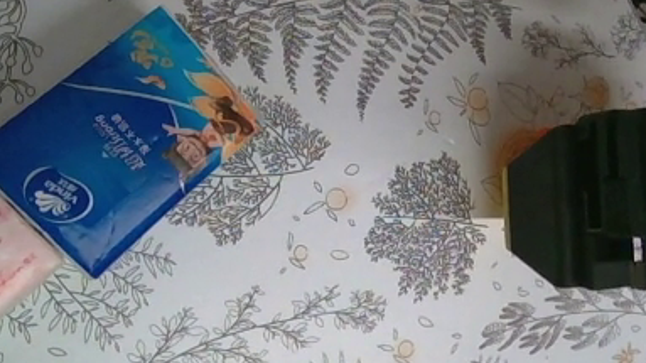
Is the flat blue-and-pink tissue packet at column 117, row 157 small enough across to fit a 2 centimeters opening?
no
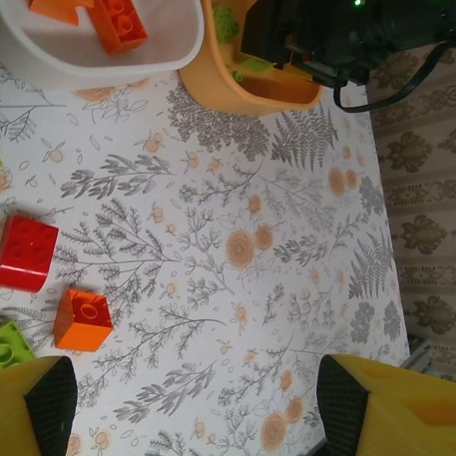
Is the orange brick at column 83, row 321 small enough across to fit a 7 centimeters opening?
yes
